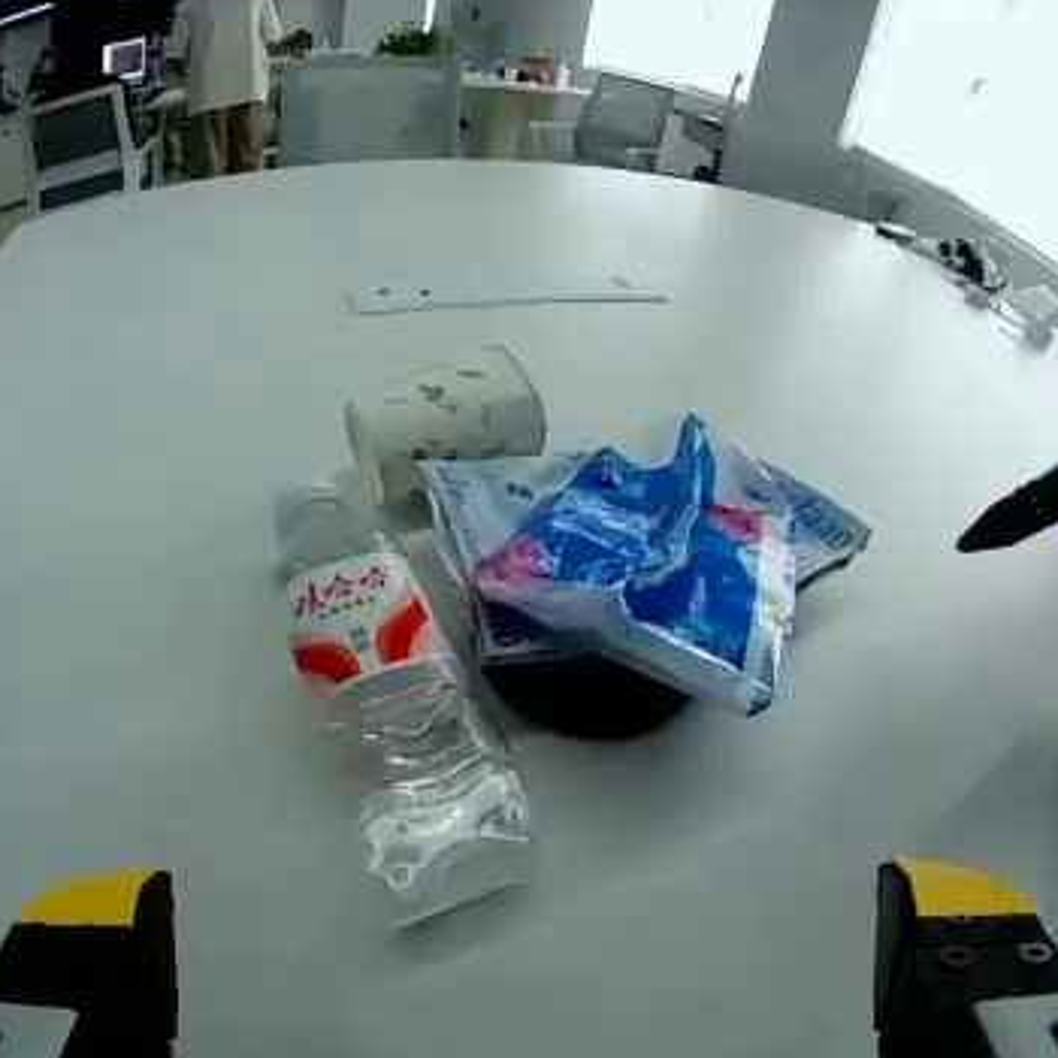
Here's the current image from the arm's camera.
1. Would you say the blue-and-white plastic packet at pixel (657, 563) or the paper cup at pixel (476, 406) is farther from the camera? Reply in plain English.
the paper cup
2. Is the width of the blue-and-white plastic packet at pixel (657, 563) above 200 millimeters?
Nope
